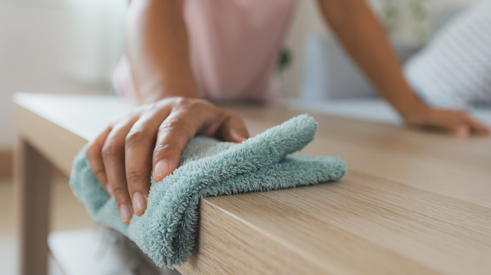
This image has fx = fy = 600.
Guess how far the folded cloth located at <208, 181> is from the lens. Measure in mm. 455
